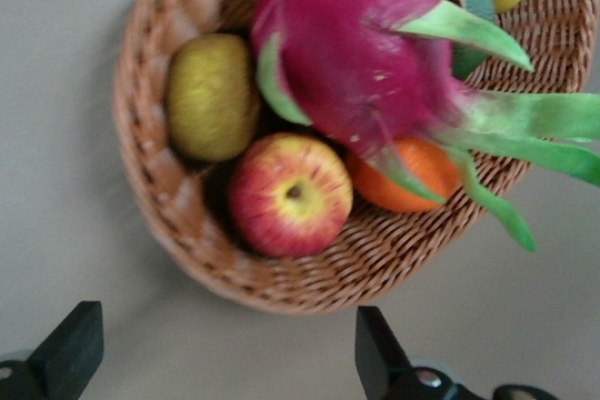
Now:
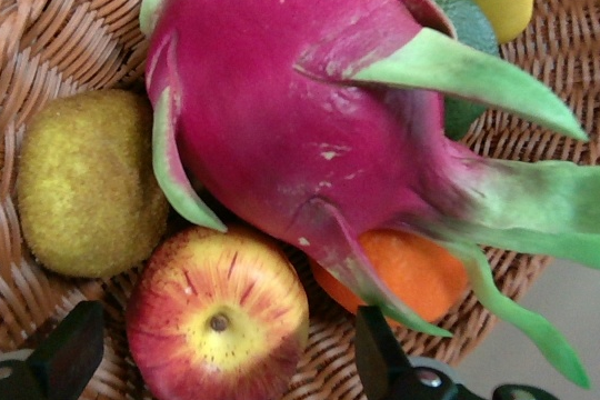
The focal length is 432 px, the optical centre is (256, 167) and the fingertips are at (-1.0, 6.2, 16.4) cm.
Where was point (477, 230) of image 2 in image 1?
[467, 136]
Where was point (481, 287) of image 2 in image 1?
[468, 180]
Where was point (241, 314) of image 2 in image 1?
[310, 186]
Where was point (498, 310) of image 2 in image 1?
[479, 197]
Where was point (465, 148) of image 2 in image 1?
[464, 84]
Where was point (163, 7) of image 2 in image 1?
out of view
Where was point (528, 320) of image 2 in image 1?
[498, 205]
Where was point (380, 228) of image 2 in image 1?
[404, 136]
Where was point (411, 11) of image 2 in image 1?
out of view
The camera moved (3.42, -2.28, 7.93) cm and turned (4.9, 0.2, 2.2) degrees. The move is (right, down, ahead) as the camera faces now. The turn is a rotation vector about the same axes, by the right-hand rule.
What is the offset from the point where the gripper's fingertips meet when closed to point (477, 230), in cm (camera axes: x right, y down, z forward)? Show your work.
In image 1: (467, 136)
Lens distortion: small
Without the rotation = (467, 136) rotated by (-4.9, -0.2, -2.2) degrees = (464, 165)
Disparity in y = 165 − 230 = -65 px
Pixels from centre = 165 − 167 = -2 px
Depth = (focal length × move down − pixels from centre × move ahead) / disparity = (432 × (-2.28) − (-2) × 7.93) / (-65) = (-984.96 − (-15.86)) / (-65) = -969.1 / (-65) = 14.9 cm
Right of the camera = (x − centre x) × depth / focal length = (477 − 256) × 14.9 / 432 = 7.6 cm
Down from the camera = (y − centre y) × depth / focal length = (230 − 167) × 14.9 / 432 = 2.2 cm
From the fingertips = (right, down, depth) − fingertips = (7.6, 2.2, 14.9) − (-1.0, 6.2, 16.4) = (8.6, -4.0, -1.5) cm
Between the fingers? no
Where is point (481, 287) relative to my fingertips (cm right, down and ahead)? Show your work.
In image 1: (468, 180)
Lens distortion: small
Without the rotation = (468, 180) rotated by (-4.9, -0.2, -2.2) degrees = (468, 209)
Disparity in y = 209 − 287 = -78 px
Pixels from centre = 209 − 167 = 42 px
Depth = (focal length × move down − pixels from centre × move ahead) / disparity = (432 × (-2.28) − 42 × 7.93) / (-78) = (-984.96 − 333.06) / (-78) = -1318.02 / (-78) = 16.9 cm
Right of the camera = (x − centre x) × depth / focal length = (481 − 256) × 16.9 / 432 = 8.8 cm
Down from the camera = (y − centre y) × depth / focal length = (287 − 167) × 16.9 / 432 = 4.7 cm
From the fingertips = (right, down, depth) − fingertips = (8.8, 4.7, 16.9) − (-1.0, 6.2, 16.4) = (9.8, -1.5, 0.5) cm
Between the fingers? no
